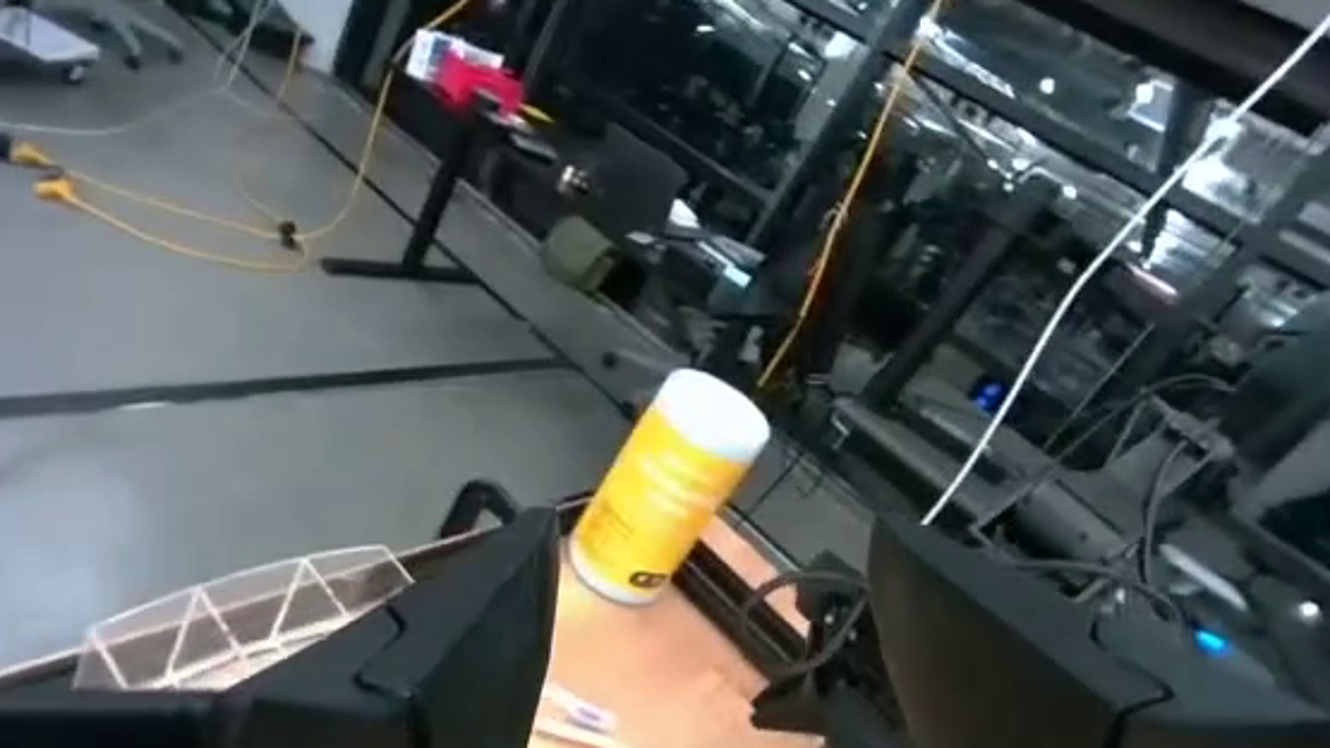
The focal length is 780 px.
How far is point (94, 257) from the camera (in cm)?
223.6
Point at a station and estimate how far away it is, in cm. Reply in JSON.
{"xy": [250, 610], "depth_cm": 46.8}
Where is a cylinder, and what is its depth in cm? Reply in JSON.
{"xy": [669, 483], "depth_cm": 69.3}
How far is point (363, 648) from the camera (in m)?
0.065
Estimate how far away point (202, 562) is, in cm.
159.3
